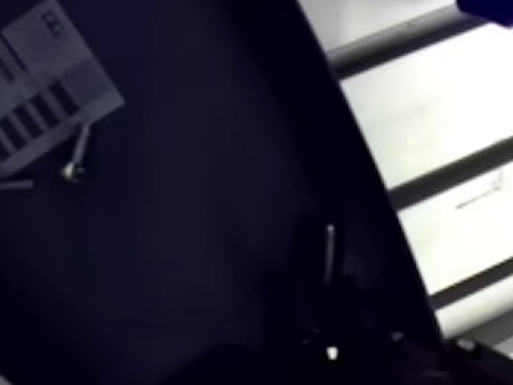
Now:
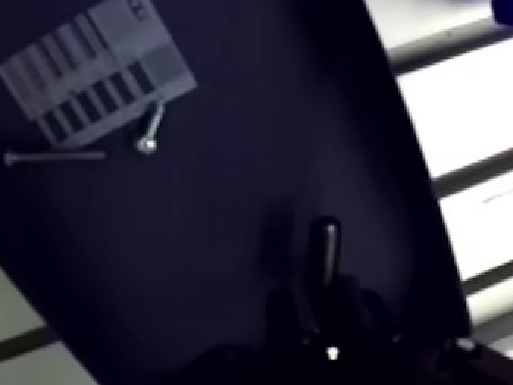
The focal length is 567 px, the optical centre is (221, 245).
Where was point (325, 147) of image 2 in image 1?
[272, 160]
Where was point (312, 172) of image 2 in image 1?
[260, 188]
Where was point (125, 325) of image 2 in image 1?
[75, 355]
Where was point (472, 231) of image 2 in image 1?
[446, 239]
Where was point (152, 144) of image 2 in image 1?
[78, 171]
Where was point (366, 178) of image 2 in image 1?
[321, 191]
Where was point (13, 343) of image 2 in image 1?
out of view
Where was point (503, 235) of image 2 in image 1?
[481, 242]
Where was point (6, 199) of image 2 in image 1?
out of view
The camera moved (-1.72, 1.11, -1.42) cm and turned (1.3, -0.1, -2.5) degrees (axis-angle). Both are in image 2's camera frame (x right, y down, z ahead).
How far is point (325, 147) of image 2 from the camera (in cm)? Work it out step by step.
Match in image 1: (272, 160)
Lens distortion: small
Corrected for the turn = (272, 160) rotated by (-1.3, 0.1, 2.5) degrees = (276, 175)
Disparity in x = 276 - 325 = -49 px
Pixels from centre = 276 - 221 = 55 px
Depth = (focal length * move right - pixels from centre * move ahead) / disparity = (567 * (-1.72) - 55 * (-1.42)) / (-49) = (-975.24 - (-78.1)) / (-49) = -897.14 / (-49) = 18.3 cm
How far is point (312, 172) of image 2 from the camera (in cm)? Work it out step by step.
Match in image 1: (260, 188)
Lens distortion: small
Corrected for the turn = (260, 188) rotated by (-1.3, 0.1, 2.5) degrees = (263, 203)
Disparity in x = 263 - 312 = -49 px
Pixels from centre = 263 - 221 = 42 px
Depth = (focal length * move right - pixels from centre * move ahead) / disparity = (567 * (-1.72) - 42 * (-1.42)) / (-49) = (-975.24 - (-59.64)) / (-49) = -915.6 / (-49) = 18.7 cm
